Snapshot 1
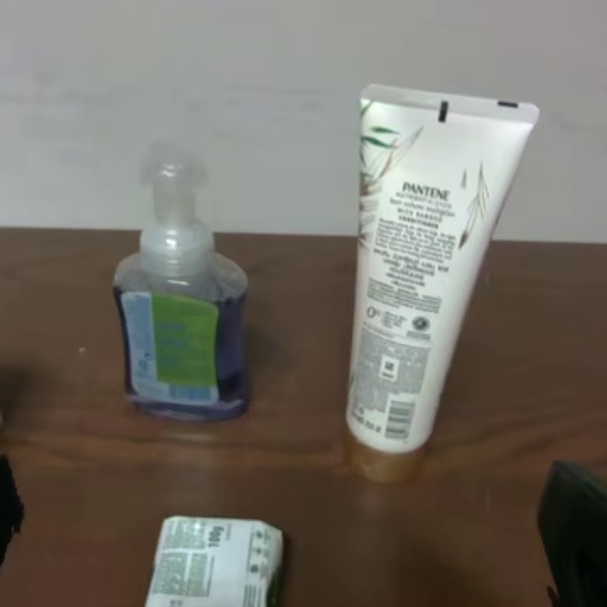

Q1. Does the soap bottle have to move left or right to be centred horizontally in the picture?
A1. Right

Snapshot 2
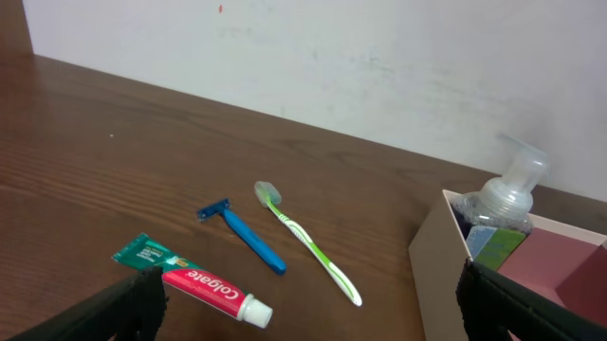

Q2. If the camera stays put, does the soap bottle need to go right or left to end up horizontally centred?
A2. Left

